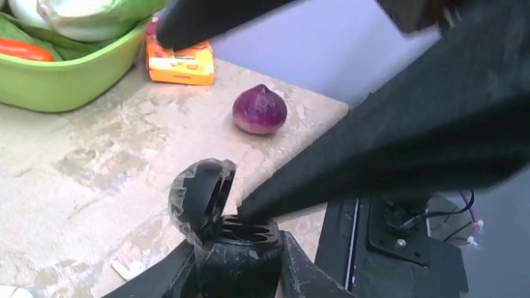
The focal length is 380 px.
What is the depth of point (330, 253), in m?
0.40
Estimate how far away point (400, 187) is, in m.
0.11
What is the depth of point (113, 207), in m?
0.38
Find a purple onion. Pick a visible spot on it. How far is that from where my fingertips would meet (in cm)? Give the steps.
Where the fingertips would meet: pixel (242, 242), depth ≈ 14.8 cm
Purple onion: pixel (258, 111), depth ≈ 50.0 cm
Ahead = object depth - fingertip depth = 50.0 - 14.8 = 35.2 cm
Right of the fingertips ≈ 0.2 cm
Down from the fingertips ≈ -11.5 cm
Total distance = √(ahead² + right² + down²) = √(35.2² + 0.2² + (-11.5)²) = 37.0 cm
